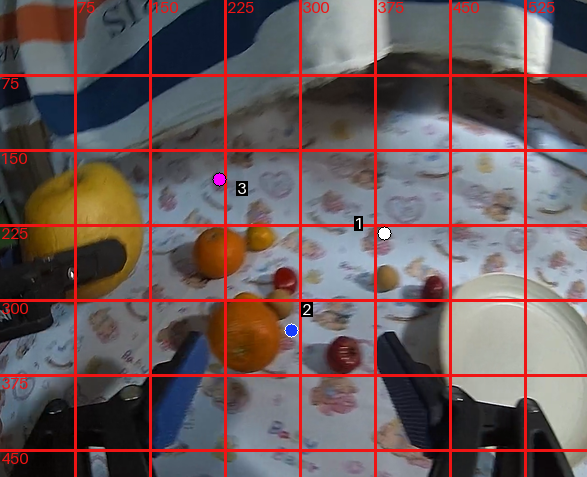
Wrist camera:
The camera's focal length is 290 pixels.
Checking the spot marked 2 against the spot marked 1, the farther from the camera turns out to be the spot marked 1.
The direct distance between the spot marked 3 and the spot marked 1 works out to 19.3 cm.
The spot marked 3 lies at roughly 31.9 cm from the camera.
